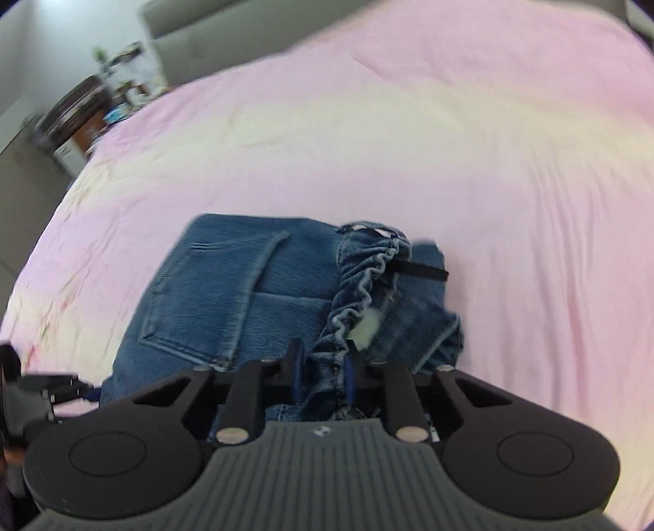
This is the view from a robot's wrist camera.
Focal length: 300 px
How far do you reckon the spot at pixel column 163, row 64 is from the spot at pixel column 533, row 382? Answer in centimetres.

~164.8 cm

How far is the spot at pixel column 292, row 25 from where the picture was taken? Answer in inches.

~29.9 in

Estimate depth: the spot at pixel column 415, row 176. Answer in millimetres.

~347 mm

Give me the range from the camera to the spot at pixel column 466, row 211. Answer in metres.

~0.305 m

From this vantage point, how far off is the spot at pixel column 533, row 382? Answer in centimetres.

~21.5 cm

